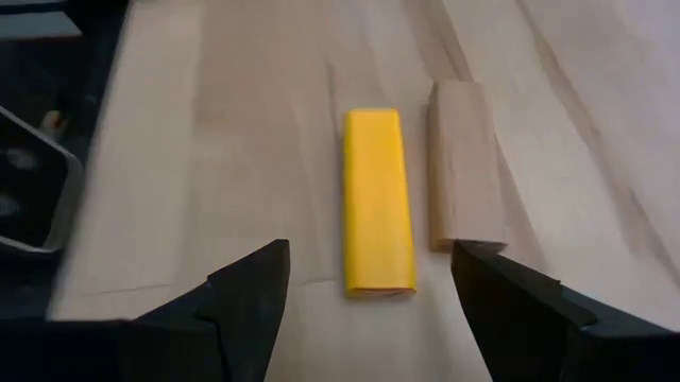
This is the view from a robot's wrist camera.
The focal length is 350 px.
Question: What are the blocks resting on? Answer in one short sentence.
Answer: The blocks are resting on a pale wooden surface.

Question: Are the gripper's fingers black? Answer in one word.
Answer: Yes

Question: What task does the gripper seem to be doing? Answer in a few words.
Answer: Reaching to pick up a block

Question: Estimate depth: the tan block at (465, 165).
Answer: 5.2 inches.

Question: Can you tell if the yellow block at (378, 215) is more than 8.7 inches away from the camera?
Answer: No.

